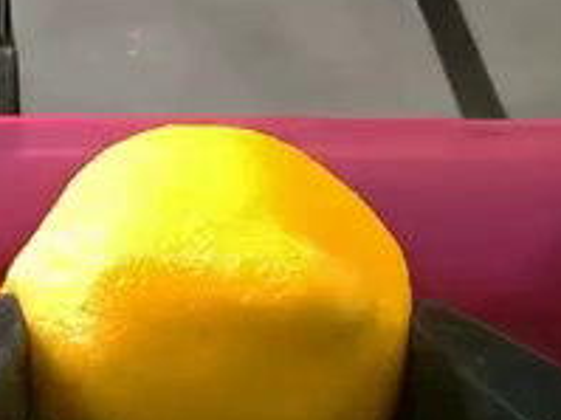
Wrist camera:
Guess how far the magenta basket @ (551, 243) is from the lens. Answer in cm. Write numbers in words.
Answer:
Twenty-one centimetres.
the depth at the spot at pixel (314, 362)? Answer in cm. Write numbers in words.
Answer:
Nine centimetres.
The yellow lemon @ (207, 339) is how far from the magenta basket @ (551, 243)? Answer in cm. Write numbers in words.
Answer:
Thirteen centimetres.
